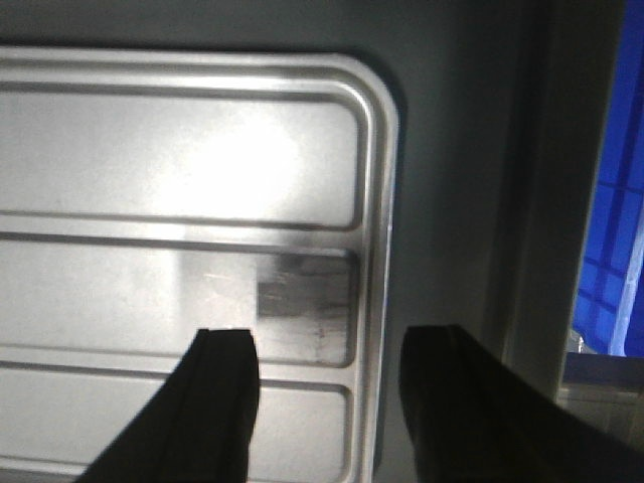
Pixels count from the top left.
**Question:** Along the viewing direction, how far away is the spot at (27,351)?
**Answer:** approximately 170 mm

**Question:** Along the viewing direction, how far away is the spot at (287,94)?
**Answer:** approximately 139 mm

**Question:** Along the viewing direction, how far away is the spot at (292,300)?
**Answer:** approximately 155 mm

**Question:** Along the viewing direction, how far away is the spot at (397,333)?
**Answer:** approximately 160 mm

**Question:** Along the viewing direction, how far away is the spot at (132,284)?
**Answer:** approximately 158 mm

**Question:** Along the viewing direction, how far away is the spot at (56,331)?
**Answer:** approximately 166 mm

